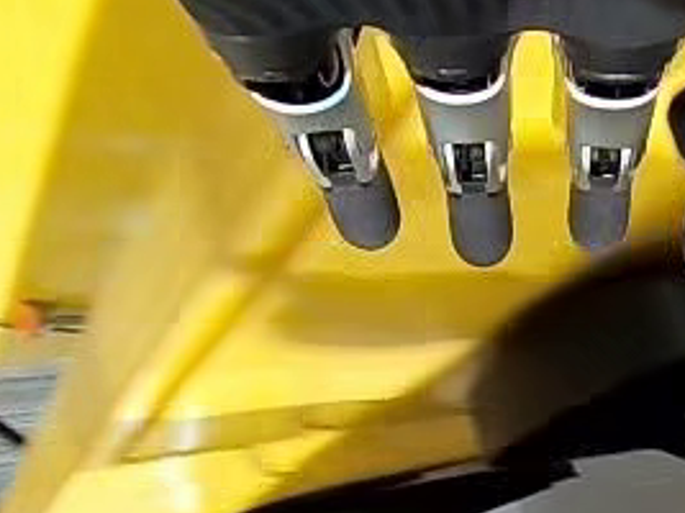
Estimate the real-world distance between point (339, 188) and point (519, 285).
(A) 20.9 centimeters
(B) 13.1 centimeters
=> B
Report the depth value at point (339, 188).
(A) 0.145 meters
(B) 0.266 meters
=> A
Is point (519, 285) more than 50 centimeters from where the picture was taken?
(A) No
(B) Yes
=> A
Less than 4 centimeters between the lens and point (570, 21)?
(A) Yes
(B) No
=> B
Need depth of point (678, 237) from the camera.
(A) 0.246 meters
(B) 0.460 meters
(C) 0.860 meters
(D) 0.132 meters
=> A
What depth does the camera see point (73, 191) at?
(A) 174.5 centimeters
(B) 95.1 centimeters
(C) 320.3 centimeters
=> B
